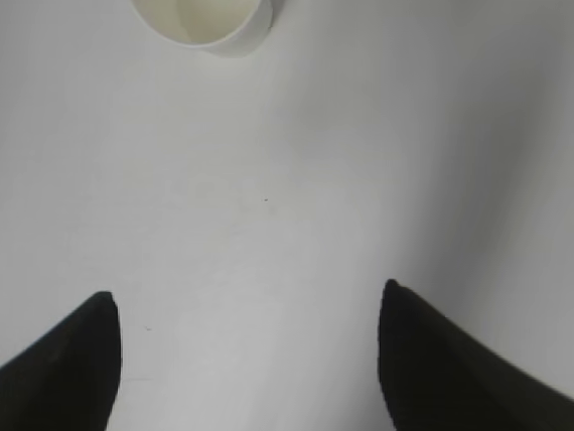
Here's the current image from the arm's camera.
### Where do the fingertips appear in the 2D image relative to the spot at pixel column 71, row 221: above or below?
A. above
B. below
B

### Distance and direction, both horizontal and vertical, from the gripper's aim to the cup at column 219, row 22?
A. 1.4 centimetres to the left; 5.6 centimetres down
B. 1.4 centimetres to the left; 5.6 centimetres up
B

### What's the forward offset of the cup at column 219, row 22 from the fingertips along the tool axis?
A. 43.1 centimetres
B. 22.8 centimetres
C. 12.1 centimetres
B

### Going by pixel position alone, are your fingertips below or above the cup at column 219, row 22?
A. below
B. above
A

